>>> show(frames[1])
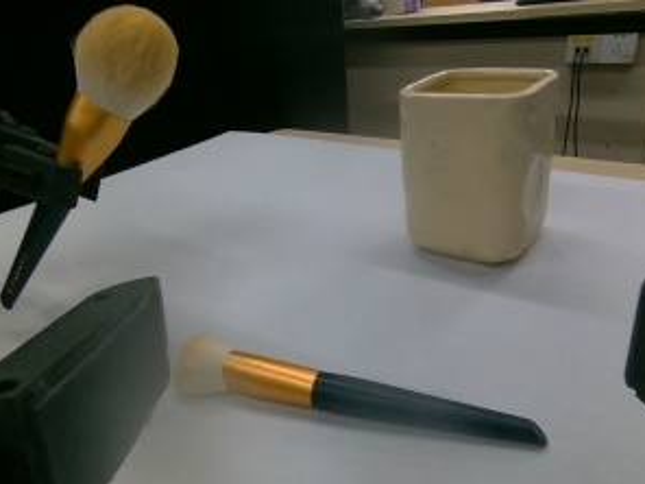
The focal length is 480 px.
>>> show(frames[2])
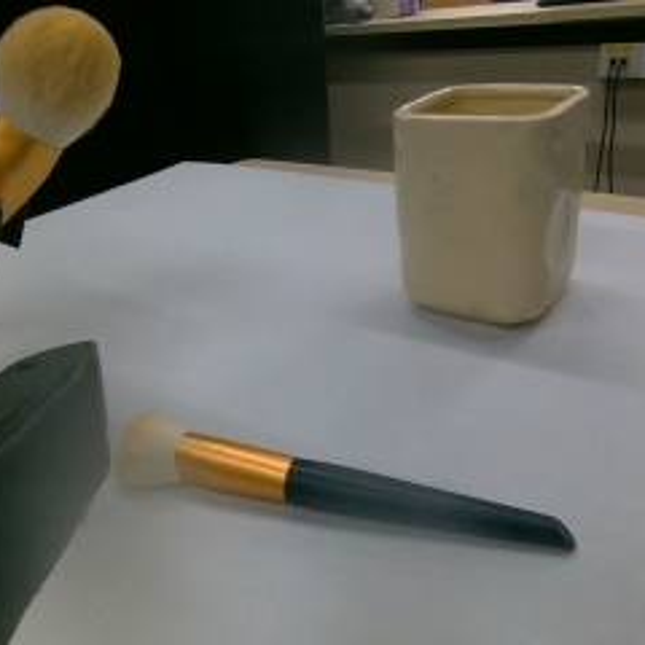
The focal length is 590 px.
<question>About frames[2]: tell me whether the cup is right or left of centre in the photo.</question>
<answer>right</answer>
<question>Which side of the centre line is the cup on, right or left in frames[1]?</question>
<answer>right</answer>
